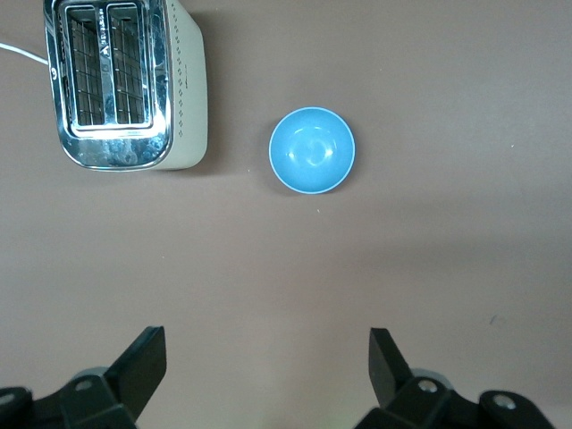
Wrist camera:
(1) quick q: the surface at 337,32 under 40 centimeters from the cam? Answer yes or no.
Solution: no
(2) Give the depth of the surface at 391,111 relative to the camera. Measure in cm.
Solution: about 58.0 centimeters
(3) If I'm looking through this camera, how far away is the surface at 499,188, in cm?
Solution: about 58.6 centimeters
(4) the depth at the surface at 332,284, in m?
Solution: about 0.626 meters
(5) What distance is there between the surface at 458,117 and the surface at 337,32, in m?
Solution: about 0.246 meters
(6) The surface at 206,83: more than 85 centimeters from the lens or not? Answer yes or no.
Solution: no
